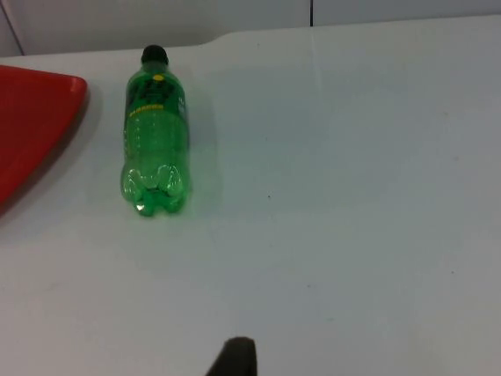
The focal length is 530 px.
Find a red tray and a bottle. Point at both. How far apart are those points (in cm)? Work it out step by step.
Red tray: at (39, 101), depth: about 63.5 cm
Bottle: at (155, 176), depth: about 48.9 cm
Difference in the image plane: about 19.6 cm
Depth difference = 63.5 - 48.9 = 14.6 cm
Distance = sqrt(difference in the image plane^2 + depth difference^2) = sqrt(19.6^2 + 14.6^2) = 24.4 cm
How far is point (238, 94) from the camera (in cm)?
63.9
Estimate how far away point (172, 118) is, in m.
0.534
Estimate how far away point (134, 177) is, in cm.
48.8
